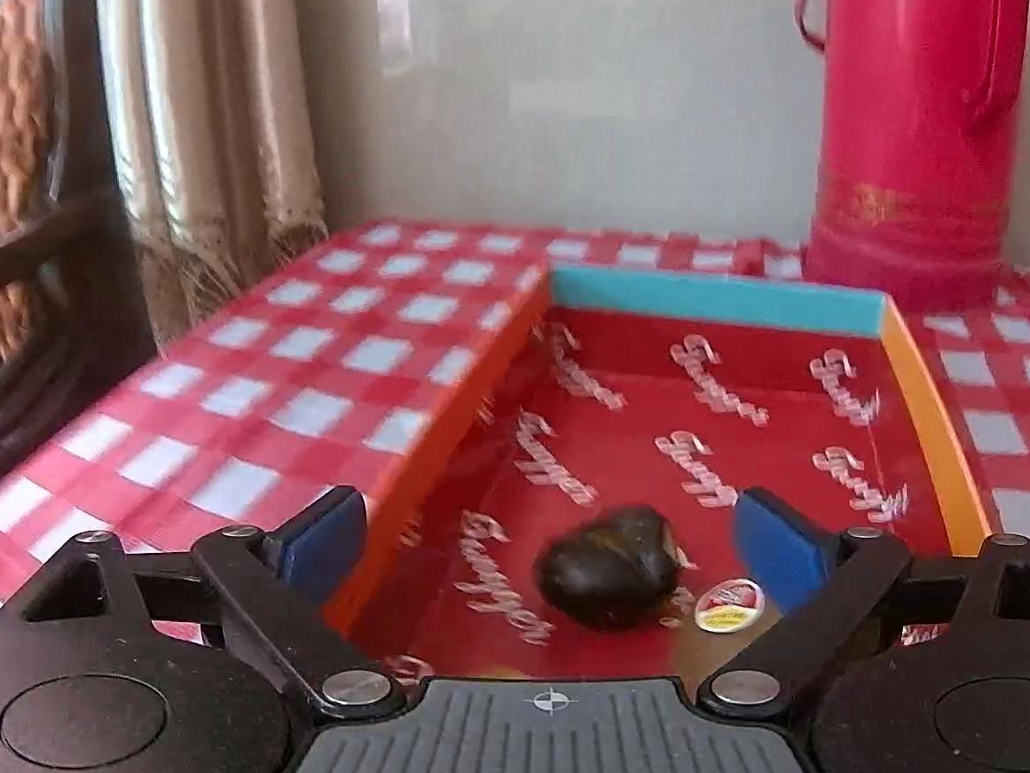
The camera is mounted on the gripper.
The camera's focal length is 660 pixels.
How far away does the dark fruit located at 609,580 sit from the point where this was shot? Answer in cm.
~17.9 cm
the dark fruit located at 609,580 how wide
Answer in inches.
~1.7 in
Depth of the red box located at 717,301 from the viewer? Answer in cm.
~30.3 cm
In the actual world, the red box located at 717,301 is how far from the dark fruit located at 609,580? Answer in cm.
~16.3 cm
